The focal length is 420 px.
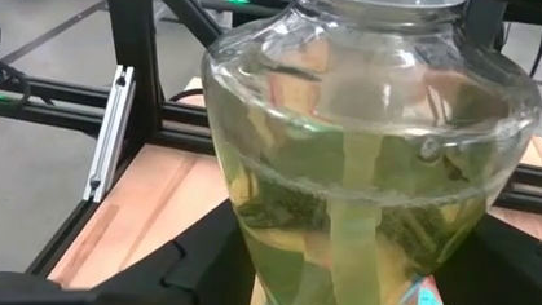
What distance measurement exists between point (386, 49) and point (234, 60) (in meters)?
0.027

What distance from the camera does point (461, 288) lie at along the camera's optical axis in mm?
84

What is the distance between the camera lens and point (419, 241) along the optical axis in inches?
2.97

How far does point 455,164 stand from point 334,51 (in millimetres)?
29

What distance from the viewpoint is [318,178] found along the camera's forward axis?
0.071m

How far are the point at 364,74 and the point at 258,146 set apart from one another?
0.022 meters

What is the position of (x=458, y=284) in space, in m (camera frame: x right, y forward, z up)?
(0.038, 0.085, -0.027)

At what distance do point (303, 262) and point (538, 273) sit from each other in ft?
0.130

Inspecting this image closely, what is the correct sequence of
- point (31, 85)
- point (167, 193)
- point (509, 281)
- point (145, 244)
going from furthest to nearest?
point (31, 85)
point (167, 193)
point (145, 244)
point (509, 281)

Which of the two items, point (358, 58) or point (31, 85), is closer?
point (358, 58)

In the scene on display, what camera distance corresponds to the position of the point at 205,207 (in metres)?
0.507

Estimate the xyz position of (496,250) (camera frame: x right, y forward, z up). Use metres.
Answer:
(0.039, 0.071, -0.017)

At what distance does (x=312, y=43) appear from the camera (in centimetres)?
7.6

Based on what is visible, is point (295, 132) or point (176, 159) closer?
point (295, 132)

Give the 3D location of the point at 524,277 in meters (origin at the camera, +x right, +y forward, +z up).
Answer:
(0.039, 0.062, -0.019)

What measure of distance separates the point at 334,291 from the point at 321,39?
48 millimetres

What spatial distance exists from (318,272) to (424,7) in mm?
53

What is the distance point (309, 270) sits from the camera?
0.081 m

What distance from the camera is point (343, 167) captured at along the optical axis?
0.228 ft

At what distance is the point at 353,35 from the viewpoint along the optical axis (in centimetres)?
7.5

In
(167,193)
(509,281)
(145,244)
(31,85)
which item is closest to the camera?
(509,281)

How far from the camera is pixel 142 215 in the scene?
19.41 inches

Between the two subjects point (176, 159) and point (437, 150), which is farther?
point (176, 159)
